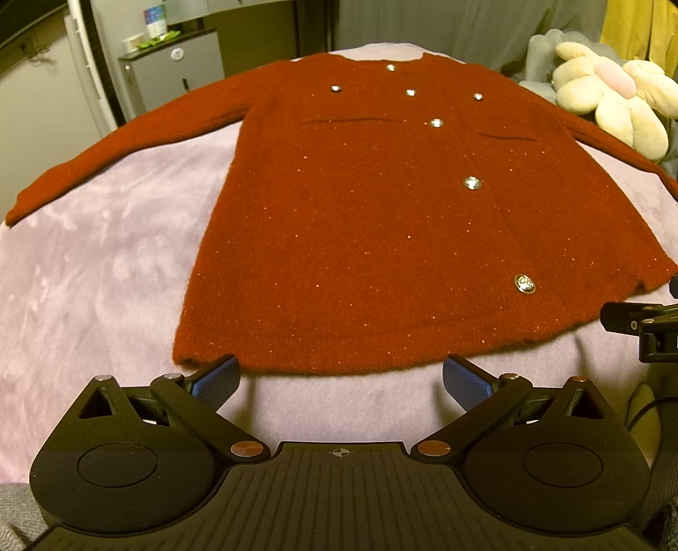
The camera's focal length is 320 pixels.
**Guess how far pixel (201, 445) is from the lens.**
5.9 centimetres

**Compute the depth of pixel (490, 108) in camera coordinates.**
39.1 centimetres

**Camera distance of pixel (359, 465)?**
5.7 centimetres

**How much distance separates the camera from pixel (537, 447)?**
5.5 centimetres

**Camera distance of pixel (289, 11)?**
141.6 centimetres

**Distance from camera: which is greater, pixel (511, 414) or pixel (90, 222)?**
pixel (90, 222)

